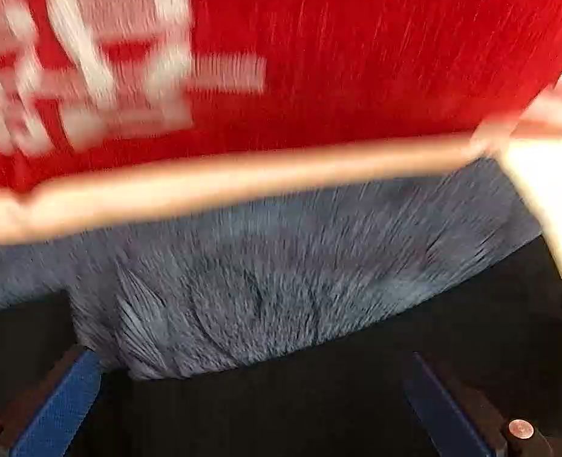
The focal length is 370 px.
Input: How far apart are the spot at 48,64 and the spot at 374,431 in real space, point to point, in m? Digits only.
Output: 0.209
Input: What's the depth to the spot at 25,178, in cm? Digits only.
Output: 17.2
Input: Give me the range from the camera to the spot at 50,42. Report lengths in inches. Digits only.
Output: 4.8
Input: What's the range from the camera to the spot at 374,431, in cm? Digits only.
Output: 13.3
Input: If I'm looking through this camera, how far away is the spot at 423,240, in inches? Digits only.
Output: 7.1
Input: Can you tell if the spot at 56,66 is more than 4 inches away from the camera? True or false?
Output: True.
